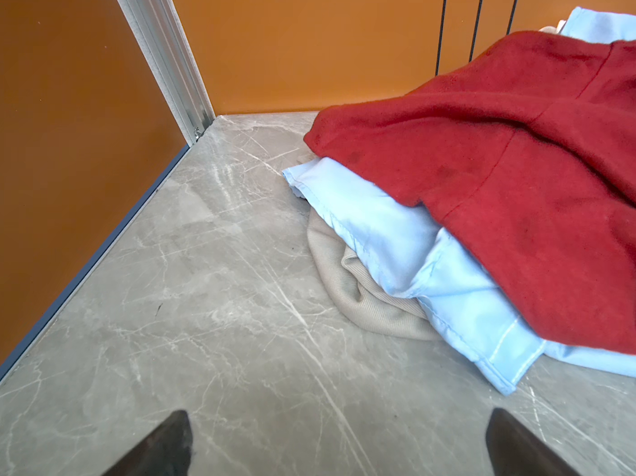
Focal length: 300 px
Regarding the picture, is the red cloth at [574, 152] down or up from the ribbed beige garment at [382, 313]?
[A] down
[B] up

[B] up

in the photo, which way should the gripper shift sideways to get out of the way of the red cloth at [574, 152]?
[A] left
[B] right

[A] left

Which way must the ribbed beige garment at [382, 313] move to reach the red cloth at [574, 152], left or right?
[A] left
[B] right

[B] right

